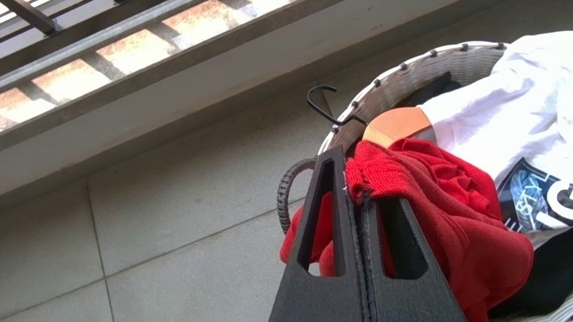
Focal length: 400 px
Input: what is distance between the spot at pixel [10, 273] and the spot at pixel [497, 57]
Report lengths in cm. A rough figure will do.
Output: ~108cm
Input: Estimate the distance between the camera and the spot at pixel [299, 52]. Report lengths in cm. A rough figure will do.
Output: ~73cm
Input: Is it the case that the spot at pixel [48, 45] is closer to the camera than the spot at pixel [497, 57]?
Output: no
Input: Estimate the distance between the camera and the spot at pixel [10, 108]. Report lengths in cm. A rough figure will do.
Output: ~70cm
Input: So how far away from us is the spot at pixel [13, 23] in this picture (cm)? A rough figure will do.
Output: ~67cm
Input: If you measured from the camera, would the spot at pixel [10, 273] or the spot at pixel [552, 237] be closer?
Output: the spot at pixel [552, 237]
